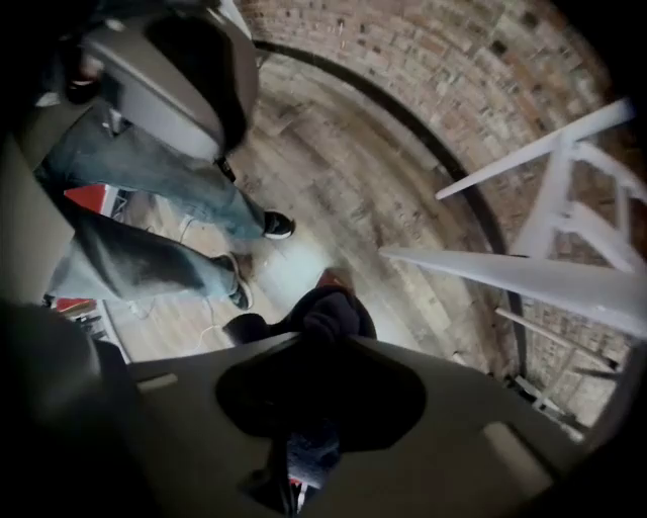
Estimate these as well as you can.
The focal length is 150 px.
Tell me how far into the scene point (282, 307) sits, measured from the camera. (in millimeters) 658 millimeters.
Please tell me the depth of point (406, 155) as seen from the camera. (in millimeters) 539 millimeters.
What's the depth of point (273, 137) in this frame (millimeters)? 593 millimeters.
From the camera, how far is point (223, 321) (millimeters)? 717 millimeters.
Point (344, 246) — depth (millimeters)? 606 millimeters.
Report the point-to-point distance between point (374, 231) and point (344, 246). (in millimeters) 136 millimeters.
